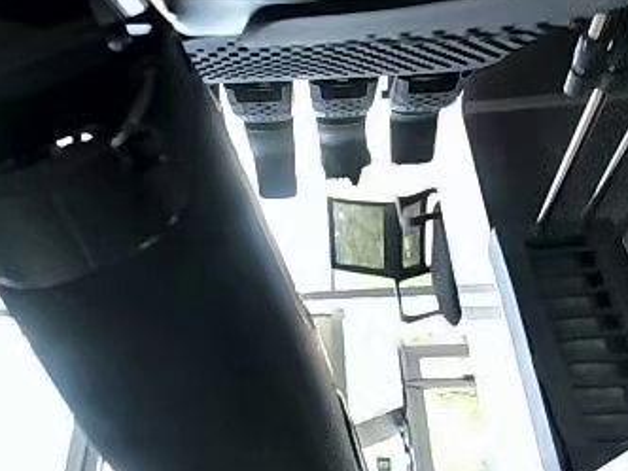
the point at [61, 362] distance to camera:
2.7in.
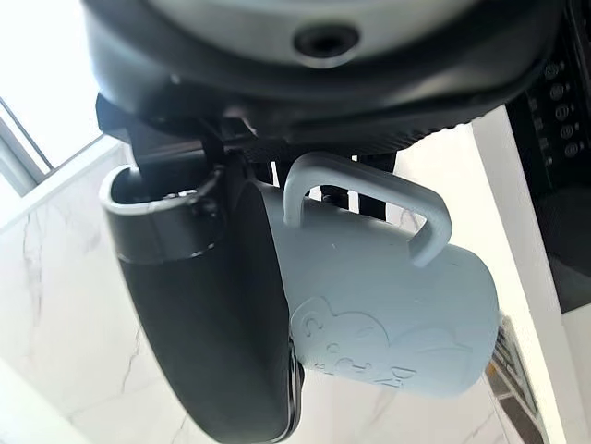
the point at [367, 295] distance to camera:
4.0in.
